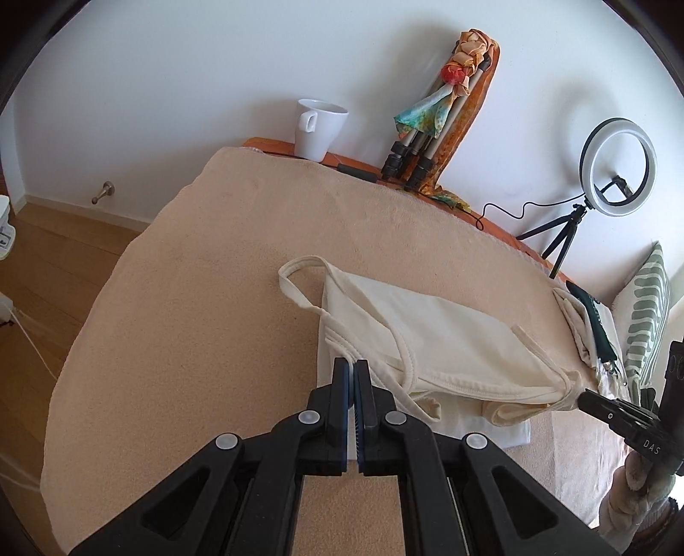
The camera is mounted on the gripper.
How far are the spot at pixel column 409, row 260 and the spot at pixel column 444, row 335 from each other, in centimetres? I get 10.9 cm.
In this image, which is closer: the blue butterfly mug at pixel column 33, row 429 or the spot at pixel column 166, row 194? I can't answer that: there isn't a blue butterfly mug in the photo.
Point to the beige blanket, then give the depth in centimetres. column 204, row 308, 18.4 cm
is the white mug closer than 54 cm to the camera Yes
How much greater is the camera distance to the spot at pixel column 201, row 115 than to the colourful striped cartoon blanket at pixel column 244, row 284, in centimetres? No colourful striped cartoon blanket in view, so I can't say.
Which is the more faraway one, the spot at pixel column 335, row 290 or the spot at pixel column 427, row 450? I'd go with the spot at pixel column 335, row 290.
